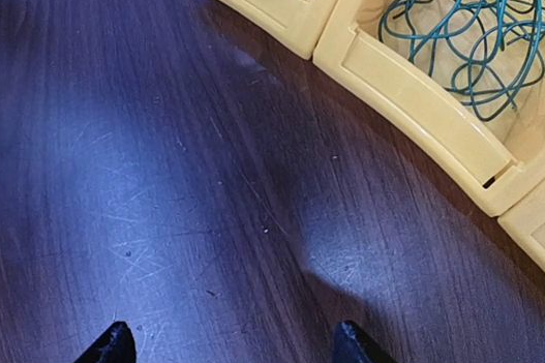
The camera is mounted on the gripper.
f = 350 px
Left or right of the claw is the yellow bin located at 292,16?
right

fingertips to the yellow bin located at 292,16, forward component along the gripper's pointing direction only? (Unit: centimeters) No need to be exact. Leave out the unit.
11

